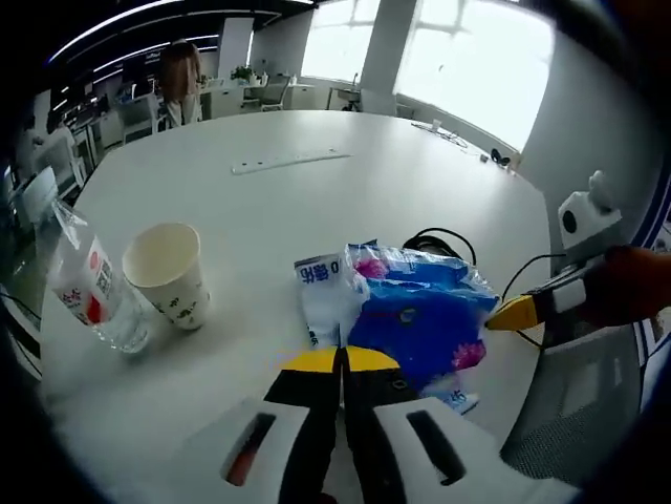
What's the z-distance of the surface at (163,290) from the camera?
I'd say 11.0 cm.
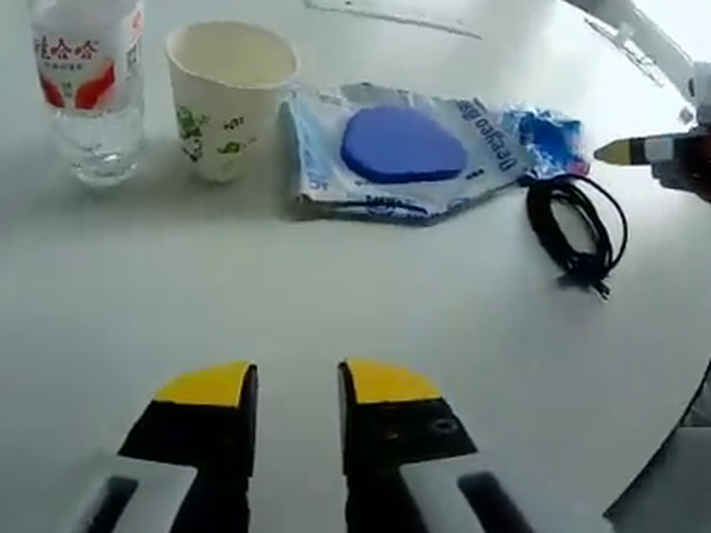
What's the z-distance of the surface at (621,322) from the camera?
I'd say 29.4 cm.
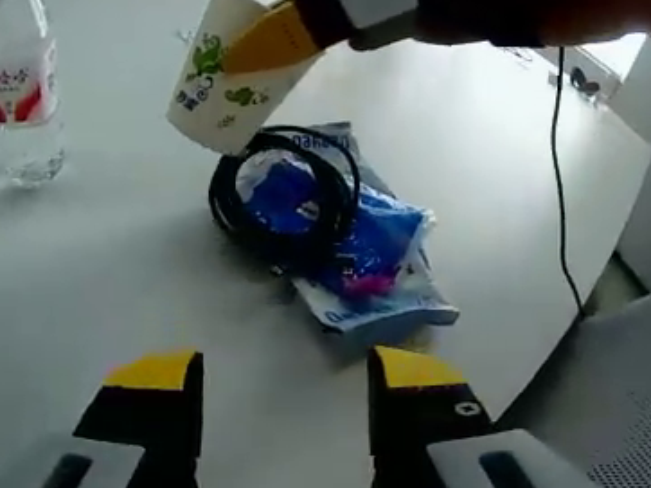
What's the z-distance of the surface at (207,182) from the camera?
I'd say 29.2 cm.
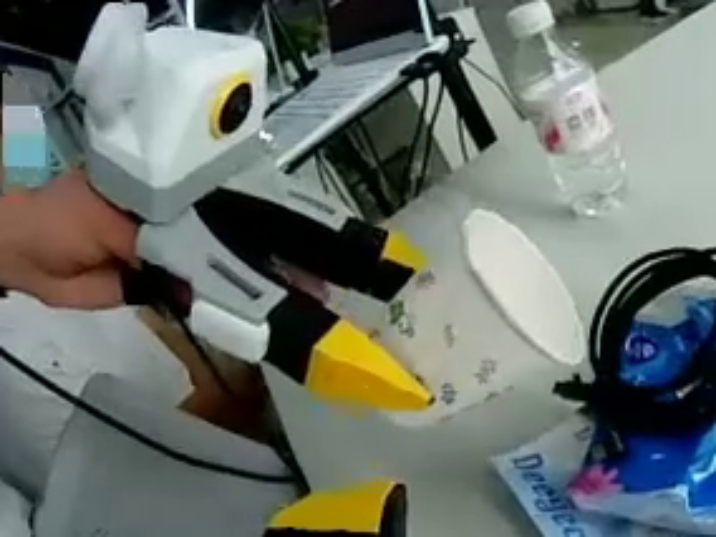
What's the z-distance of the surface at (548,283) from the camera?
I'd say 21.1 cm.
